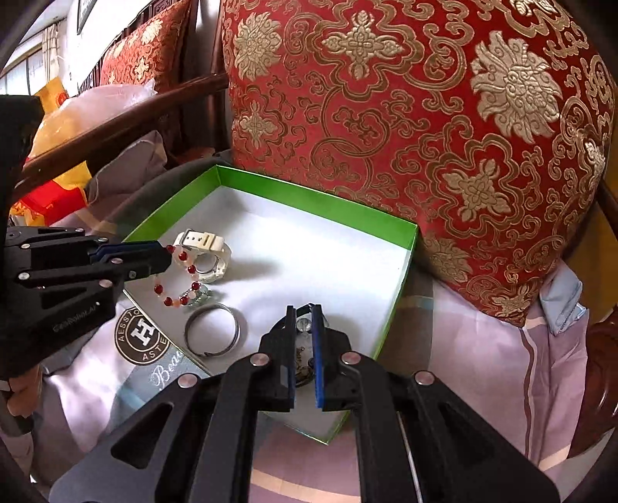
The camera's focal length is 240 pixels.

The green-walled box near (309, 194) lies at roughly 26 centimeters from the camera.
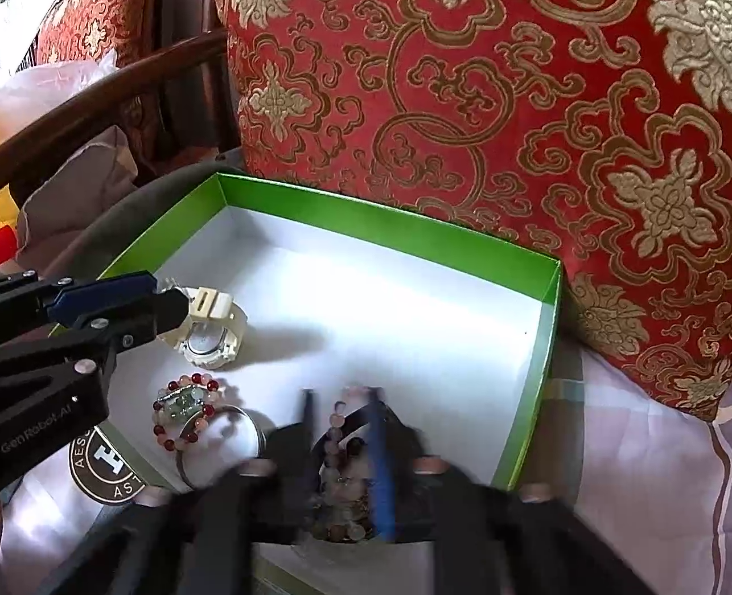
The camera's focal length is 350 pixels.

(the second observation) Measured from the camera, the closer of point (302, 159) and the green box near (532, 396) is the green box near (532, 396).
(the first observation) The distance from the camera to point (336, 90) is 16 centimeters.
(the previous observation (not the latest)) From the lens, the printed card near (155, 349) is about 21 centimeters away.
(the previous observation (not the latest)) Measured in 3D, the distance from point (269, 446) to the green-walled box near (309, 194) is 26 centimeters.
